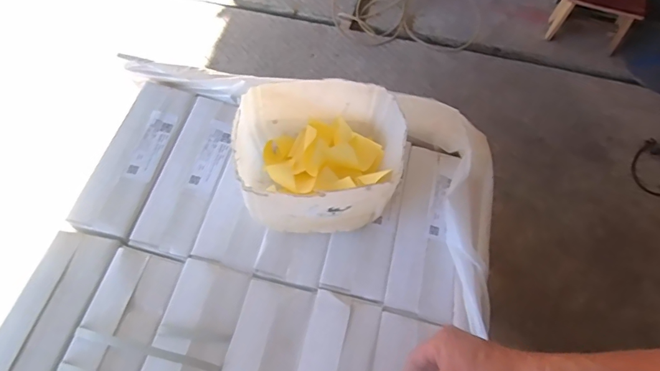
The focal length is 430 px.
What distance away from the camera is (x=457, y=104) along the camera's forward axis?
1819 mm

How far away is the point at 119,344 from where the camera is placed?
1.958ft

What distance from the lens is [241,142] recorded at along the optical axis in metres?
0.731

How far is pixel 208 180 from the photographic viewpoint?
75.8 centimetres

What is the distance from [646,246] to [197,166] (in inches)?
65.14

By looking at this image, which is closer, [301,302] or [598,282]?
[301,302]

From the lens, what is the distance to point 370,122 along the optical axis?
75.7 centimetres

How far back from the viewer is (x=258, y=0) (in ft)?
7.417

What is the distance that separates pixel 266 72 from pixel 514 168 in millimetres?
1148

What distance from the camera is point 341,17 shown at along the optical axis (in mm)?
2063

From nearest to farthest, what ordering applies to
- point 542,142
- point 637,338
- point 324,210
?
point 324,210 < point 637,338 < point 542,142

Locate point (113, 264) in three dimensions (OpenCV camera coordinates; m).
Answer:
(-0.343, 0.126, 0.676)

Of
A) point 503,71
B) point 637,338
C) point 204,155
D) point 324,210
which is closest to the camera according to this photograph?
point 324,210

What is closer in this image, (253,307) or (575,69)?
(253,307)

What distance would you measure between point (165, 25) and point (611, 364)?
89.94 inches

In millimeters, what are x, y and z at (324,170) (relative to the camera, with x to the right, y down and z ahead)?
(-9, -24, 687)

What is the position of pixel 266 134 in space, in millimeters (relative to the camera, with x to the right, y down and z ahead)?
(-113, -91, 757)

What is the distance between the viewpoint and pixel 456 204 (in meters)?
0.718

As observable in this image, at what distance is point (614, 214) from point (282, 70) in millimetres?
1477

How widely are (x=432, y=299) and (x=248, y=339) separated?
0.958ft

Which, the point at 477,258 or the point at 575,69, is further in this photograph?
the point at 575,69

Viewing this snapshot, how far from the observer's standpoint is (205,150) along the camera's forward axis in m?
0.785

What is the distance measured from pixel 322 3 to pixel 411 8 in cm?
45.8
